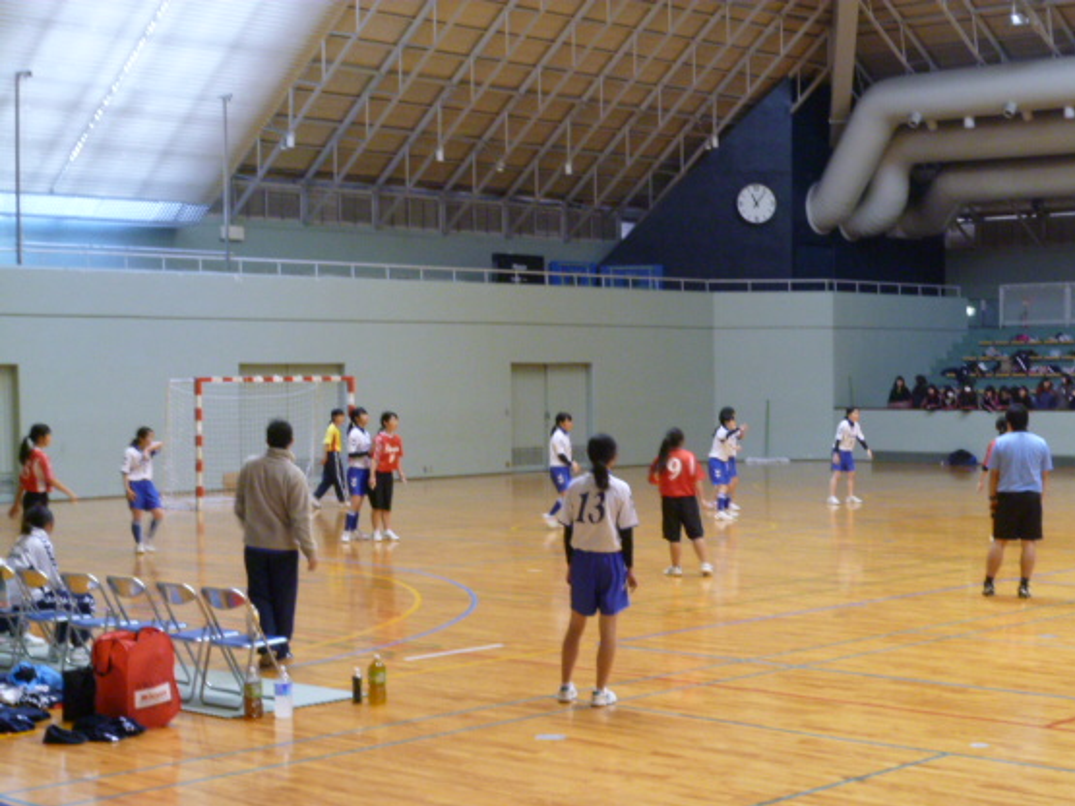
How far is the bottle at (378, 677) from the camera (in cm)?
1278.6
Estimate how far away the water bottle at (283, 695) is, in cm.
1244.0
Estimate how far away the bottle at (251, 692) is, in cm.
1230.0
